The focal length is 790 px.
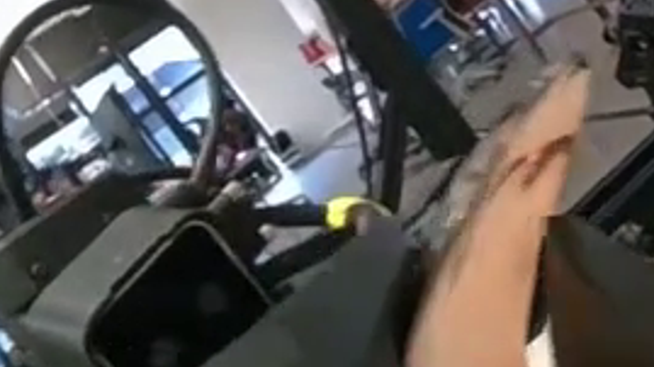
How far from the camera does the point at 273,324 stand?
7.4 cm

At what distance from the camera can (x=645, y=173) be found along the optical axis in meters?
0.746

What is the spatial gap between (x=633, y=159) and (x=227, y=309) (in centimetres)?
65.3

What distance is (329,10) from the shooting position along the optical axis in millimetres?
663

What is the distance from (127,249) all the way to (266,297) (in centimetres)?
4.1

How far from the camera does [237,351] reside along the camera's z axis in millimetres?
70

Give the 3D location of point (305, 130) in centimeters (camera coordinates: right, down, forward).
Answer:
(-11.5, -32.8, 477.5)

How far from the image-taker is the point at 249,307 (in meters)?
0.231

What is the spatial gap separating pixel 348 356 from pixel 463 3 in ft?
14.639

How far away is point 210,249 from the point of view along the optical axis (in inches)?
8.82

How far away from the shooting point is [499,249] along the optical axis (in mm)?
111

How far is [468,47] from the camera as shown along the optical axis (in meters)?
4.447

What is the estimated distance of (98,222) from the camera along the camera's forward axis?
0.266m

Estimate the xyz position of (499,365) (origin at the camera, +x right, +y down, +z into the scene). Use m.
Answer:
(0.027, 0.028, 0.123)

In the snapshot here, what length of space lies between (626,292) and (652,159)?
0.744 metres

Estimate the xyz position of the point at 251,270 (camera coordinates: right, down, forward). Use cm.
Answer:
(-2.1, 2.4, 23.2)
